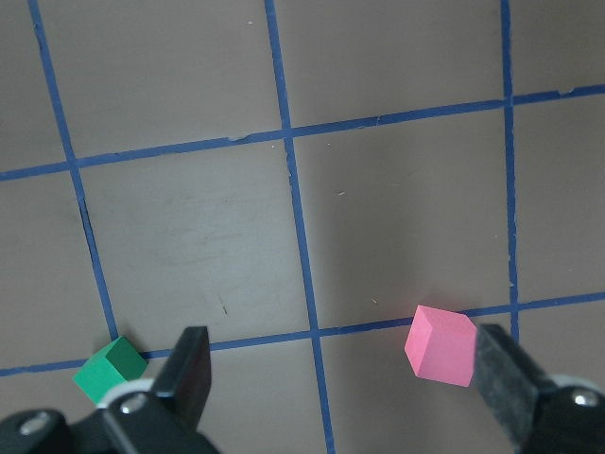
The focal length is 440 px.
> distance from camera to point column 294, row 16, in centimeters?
44.7cm
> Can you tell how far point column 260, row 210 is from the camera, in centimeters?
49.1cm
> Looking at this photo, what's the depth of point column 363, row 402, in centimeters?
54.5cm
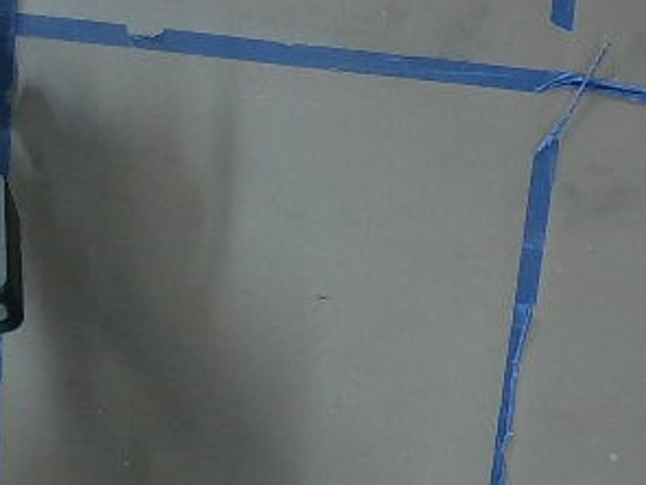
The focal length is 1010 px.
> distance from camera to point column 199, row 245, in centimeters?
46.7cm
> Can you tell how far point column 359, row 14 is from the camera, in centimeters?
43.5cm
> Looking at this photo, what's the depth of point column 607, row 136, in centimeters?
42.8cm
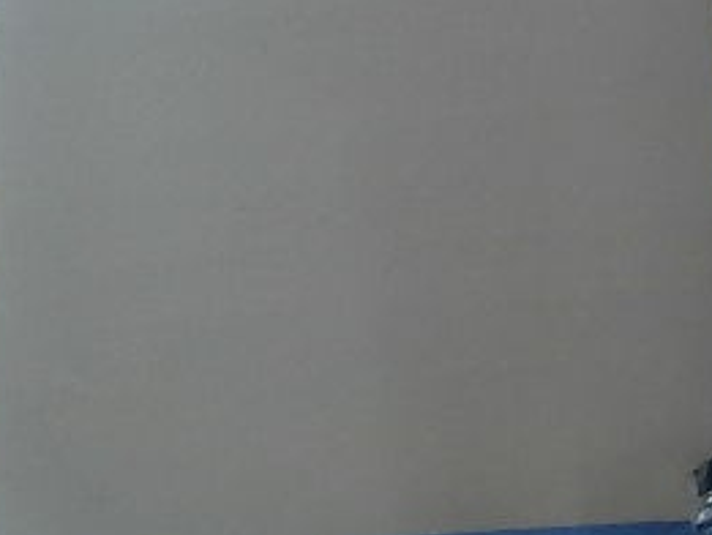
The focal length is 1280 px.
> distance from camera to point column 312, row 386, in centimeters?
36.4cm
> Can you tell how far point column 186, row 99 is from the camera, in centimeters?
38.9cm
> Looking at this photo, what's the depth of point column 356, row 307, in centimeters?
37.1cm
